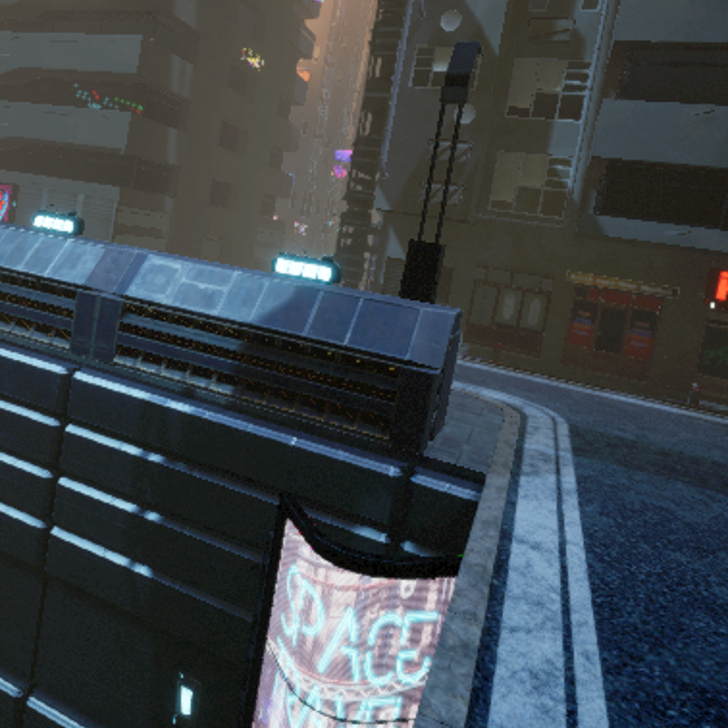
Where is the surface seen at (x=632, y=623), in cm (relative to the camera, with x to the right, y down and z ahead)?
(220, 211, 598)

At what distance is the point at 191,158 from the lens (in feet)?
88.1

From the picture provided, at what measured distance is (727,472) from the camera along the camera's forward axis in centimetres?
1170

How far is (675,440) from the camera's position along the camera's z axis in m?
13.4

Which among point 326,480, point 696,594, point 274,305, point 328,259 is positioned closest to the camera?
point 696,594

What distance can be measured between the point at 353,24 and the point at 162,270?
50.6 m

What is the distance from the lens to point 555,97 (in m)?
19.3

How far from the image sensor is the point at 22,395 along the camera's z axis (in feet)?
34.8

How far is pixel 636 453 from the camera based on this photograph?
11772 millimetres

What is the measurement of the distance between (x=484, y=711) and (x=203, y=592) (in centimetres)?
669

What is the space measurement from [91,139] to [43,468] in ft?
55.9

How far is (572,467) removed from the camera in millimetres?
10172

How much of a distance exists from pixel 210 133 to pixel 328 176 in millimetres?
27639

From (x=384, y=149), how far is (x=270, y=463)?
12.5 m

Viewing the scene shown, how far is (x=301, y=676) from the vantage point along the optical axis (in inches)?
383

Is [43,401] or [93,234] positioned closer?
[43,401]

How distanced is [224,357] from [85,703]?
6.65 meters

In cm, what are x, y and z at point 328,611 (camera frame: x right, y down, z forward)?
(-59, 344, 946)

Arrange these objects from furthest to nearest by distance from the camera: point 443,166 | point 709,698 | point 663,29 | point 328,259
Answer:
point 443,166
point 663,29
point 328,259
point 709,698

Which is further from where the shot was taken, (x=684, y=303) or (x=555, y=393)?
(x=684, y=303)

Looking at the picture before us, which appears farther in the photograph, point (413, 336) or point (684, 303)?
point (684, 303)

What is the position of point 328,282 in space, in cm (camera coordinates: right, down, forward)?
(-68, -152, 1094)

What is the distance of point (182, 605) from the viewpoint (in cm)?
1017
